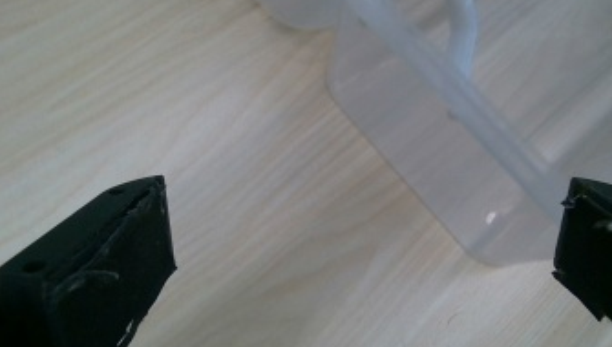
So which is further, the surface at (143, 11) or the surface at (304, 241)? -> surface at (143, 11)
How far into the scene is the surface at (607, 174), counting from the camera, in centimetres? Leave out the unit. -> 25.9
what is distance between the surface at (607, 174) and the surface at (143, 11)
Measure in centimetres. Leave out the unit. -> 33.3
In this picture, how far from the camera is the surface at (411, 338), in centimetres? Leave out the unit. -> 21.6
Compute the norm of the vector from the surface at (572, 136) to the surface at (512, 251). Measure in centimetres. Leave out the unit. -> 10.0
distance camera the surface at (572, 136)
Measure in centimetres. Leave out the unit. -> 26.6
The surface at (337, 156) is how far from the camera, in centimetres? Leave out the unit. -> 24.7
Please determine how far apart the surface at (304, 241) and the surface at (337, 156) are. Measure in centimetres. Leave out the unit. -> 5.7
